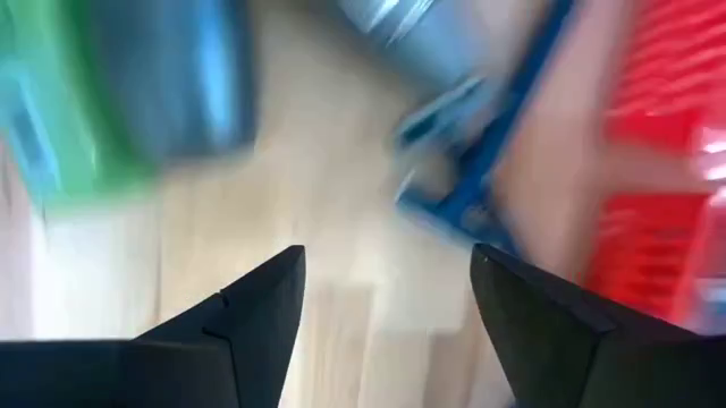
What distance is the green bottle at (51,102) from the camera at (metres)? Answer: I'd estimate 0.106 m.
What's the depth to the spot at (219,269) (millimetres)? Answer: Depth: 149 mm.
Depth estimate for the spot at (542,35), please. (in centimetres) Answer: 14.5 cm, roughly.
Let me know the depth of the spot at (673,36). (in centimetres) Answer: Roughly 14.4 cm from the viewpoint.
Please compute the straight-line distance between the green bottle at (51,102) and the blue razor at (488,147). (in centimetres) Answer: roughly 14.8 cm
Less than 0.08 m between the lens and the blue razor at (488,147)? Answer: no
